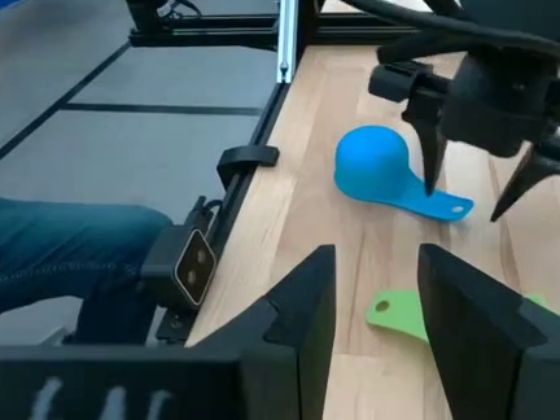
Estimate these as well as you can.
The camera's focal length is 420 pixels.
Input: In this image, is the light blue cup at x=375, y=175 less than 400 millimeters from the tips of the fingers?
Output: Yes
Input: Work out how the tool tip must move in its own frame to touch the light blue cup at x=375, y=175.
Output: Right by 23 millimeters, then down by 61 millimeters, then forward by 247 millimeters
